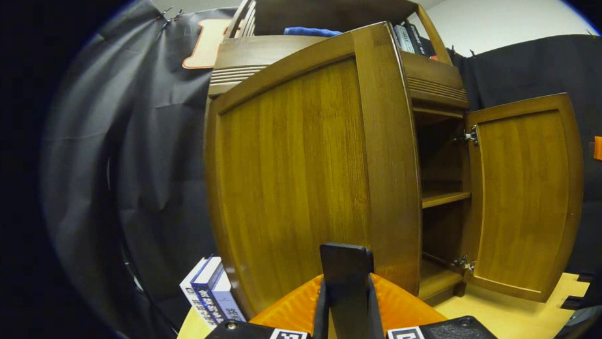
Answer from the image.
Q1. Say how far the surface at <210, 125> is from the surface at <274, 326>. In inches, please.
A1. 10.9 inches

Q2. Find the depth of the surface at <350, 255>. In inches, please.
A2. 4.6 inches

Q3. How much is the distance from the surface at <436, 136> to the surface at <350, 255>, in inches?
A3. 20.1 inches

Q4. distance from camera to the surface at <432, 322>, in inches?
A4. 2.1 inches

